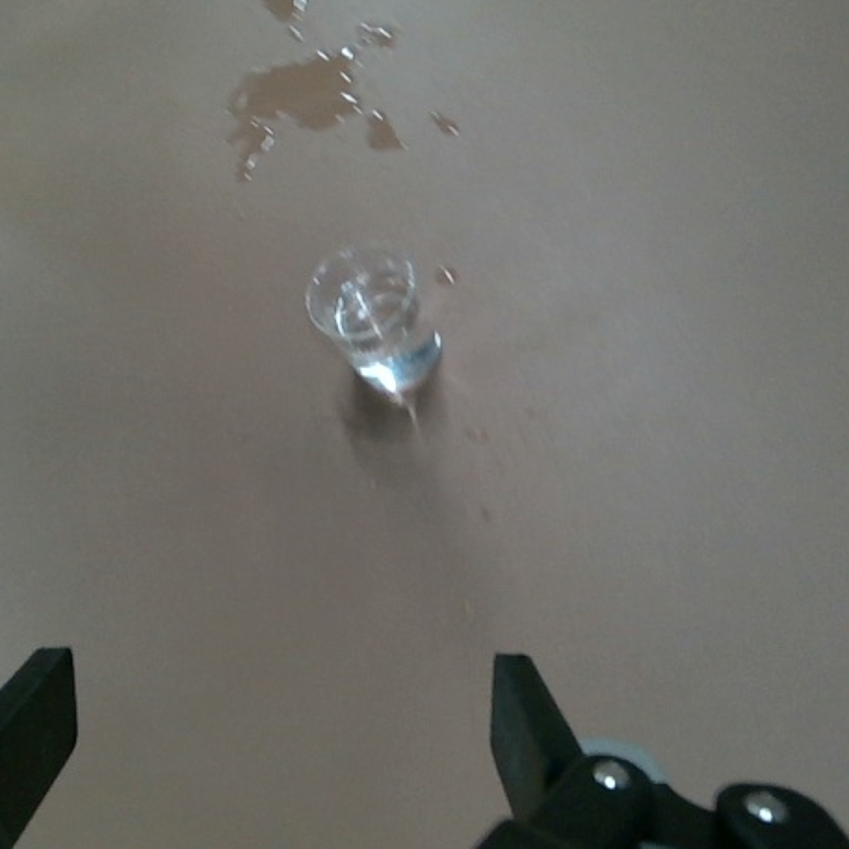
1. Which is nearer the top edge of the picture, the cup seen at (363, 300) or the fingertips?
The cup seen at (363, 300) is closer to the top edge than the fingertips.
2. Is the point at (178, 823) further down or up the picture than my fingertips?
In the picture, the point at (178, 823) appears further down.
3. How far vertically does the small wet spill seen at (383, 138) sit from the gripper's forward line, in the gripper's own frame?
Around 18.5 cm up, I think.
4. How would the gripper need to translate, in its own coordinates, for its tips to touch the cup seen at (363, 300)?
Move 2.6 cm right, 9.0 cm up and 22.2 cm forward.
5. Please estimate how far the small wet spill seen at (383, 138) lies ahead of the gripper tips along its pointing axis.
27.5 cm from the fingertips.
